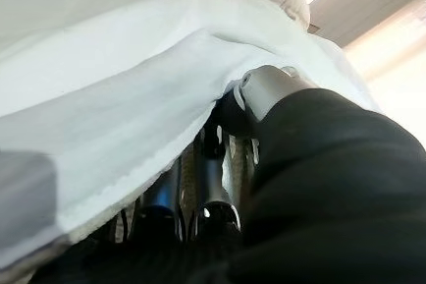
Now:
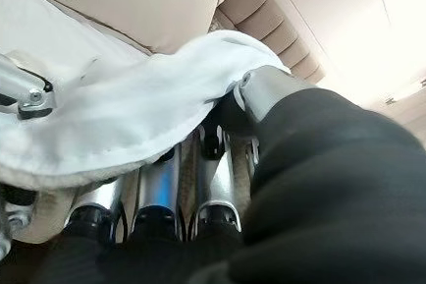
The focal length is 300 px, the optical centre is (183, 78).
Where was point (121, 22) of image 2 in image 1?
out of view
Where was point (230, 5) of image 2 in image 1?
out of view
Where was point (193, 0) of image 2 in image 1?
out of view
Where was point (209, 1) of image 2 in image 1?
out of view
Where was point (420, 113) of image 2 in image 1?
out of view
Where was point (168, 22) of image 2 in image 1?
out of view
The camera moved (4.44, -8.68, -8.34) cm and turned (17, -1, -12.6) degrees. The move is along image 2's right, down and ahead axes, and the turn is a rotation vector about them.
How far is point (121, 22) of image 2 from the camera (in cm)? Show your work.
In image 1: out of view, so can't triangulate
Depth ≈ 80.7 cm
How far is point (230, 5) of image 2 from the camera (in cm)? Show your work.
In image 1: out of view, so can't triangulate
Depth ≈ 128.3 cm
